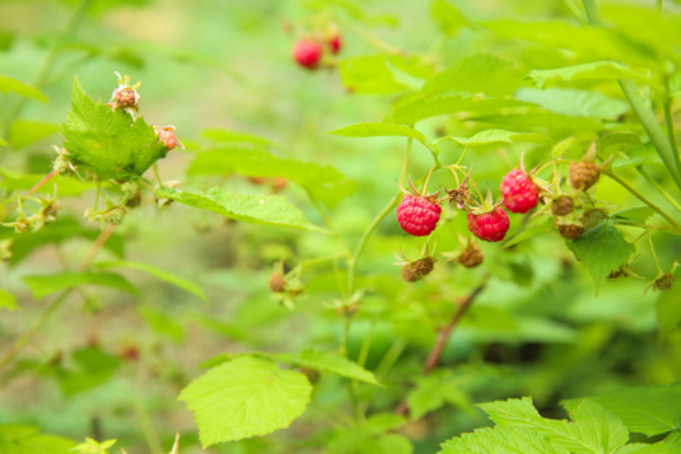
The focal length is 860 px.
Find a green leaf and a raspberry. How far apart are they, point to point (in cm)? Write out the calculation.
Green leaf: pixel (244, 208), depth: about 34.9 cm
Raspberry: pixel (418, 215), depth: about 33.9 cm
Offset in the image plane: about 7.0 cm
Depth offset = 34.9 - 33.9 = 1.0 cm
Total distance = sqrt(offset in the image plane^2 + depth offset^2) = sqrt(7.0^2 + 1.0^2) = 7.1 cm
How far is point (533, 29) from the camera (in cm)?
29.0
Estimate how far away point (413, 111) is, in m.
0.366
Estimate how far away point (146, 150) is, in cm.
34.1
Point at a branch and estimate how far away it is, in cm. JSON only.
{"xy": [445, 338], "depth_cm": 50.1}
